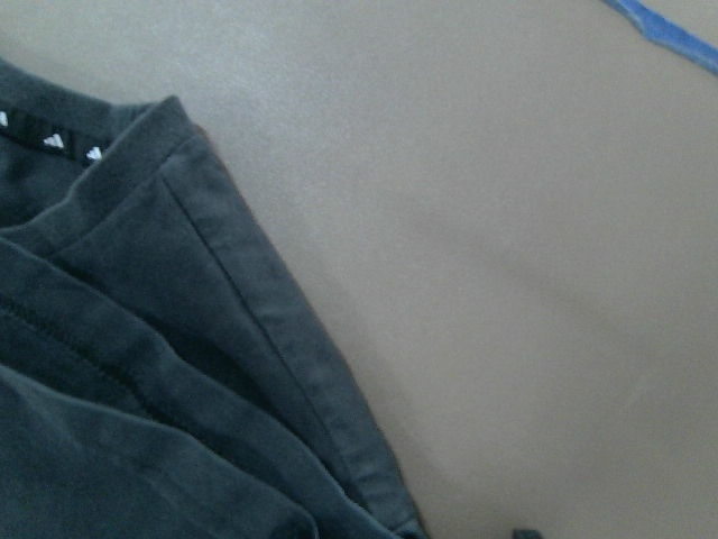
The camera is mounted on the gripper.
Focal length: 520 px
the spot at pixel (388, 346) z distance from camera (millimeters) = 161
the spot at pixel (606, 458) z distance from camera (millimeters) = 147
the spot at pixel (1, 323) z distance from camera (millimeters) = 169
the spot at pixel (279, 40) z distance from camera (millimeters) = 184
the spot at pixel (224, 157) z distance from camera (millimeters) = 179
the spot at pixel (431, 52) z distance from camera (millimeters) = 176
